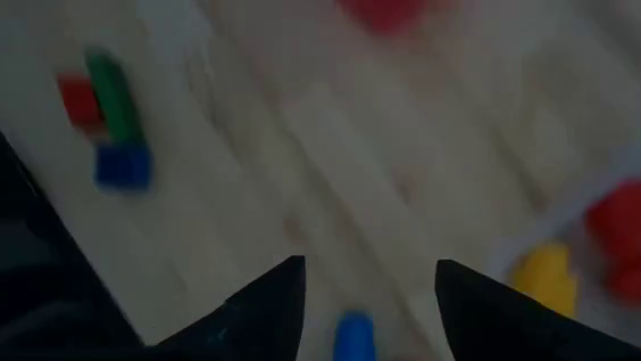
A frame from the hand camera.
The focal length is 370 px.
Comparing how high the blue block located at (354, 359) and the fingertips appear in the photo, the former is lower.
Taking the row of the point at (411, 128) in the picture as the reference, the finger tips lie below it.
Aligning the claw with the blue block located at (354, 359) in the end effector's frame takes 0.1 centimetres to the left and 14.4 centimetres down.
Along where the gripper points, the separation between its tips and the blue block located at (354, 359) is 12.0 centimetres.
